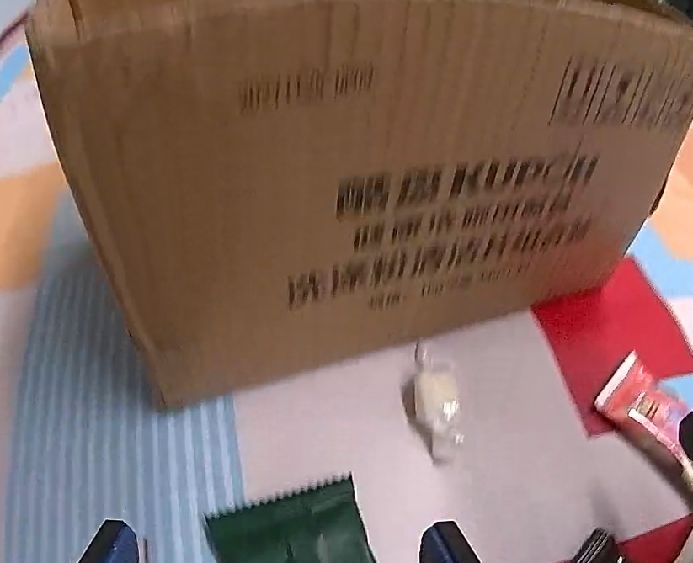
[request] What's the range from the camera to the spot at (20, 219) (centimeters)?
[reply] 28.2cm
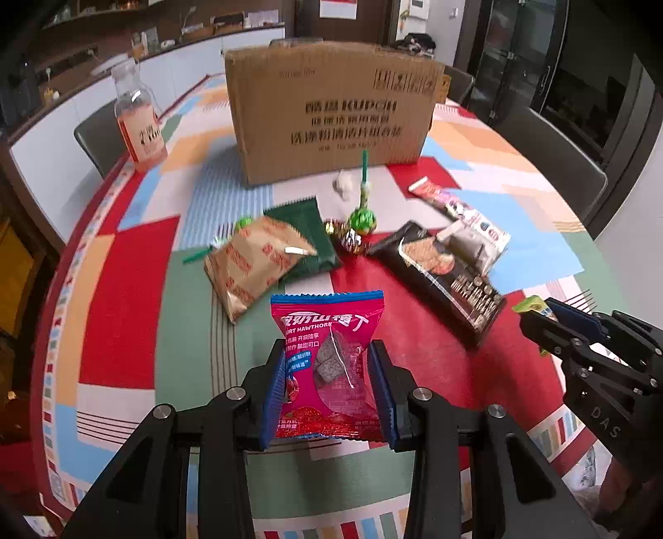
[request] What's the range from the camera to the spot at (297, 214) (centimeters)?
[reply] 23.1cm
